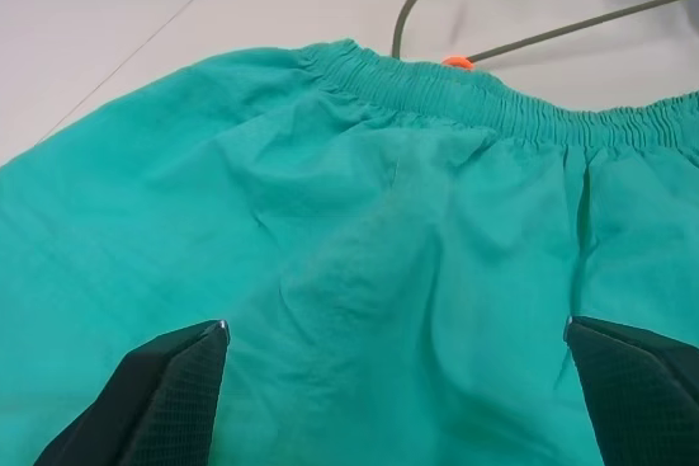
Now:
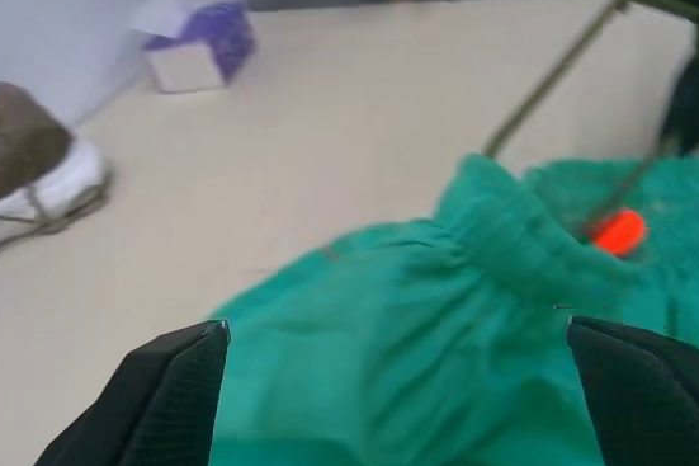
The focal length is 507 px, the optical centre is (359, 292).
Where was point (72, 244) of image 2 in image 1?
out of view
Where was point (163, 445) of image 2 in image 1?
on the gripper
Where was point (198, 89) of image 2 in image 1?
out of view
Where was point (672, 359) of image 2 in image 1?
on the gripper
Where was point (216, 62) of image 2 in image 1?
out of view
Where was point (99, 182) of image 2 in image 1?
out of view
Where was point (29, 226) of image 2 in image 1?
out of view
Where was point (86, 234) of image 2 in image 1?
out of view
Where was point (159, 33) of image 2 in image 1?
out of view
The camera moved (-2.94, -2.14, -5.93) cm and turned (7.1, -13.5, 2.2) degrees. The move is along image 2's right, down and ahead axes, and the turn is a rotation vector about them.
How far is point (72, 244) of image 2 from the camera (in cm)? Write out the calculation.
In image 1: out of view, so can't triangulate
Depth by eye ~ 44.8 cm
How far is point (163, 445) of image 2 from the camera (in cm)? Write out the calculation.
In image 1: it moves with the camera, so can't triangulate
Depth by eye ~ 7.0 cm
